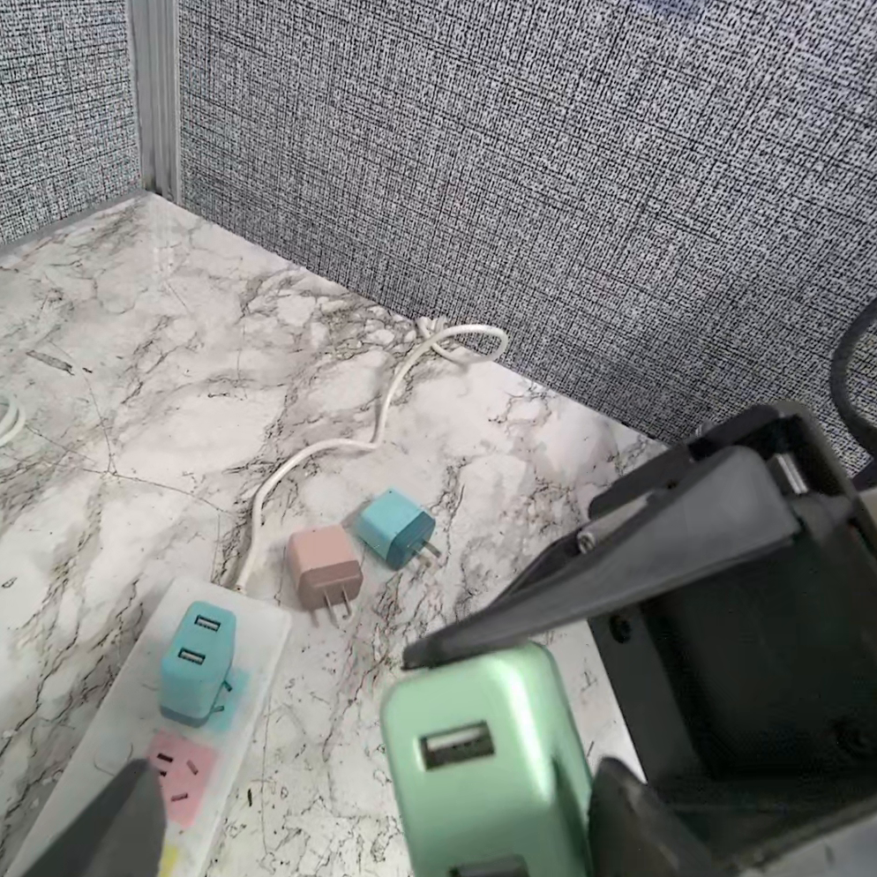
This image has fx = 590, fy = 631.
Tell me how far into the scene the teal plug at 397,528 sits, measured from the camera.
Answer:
about 42.1 centimeters
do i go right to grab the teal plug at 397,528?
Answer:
yep
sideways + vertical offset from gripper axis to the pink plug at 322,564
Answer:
2.6 centimeters to the left and 14.9 centimeters down
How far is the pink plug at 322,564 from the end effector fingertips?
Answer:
about 29.4 centimeters
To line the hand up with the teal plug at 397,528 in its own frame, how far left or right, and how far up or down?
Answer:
2.5 centimeters to the right and 14.8 centimeters down
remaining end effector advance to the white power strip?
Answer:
about 12.8 centimeters
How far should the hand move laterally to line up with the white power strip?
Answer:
8.8 centimeters to the left
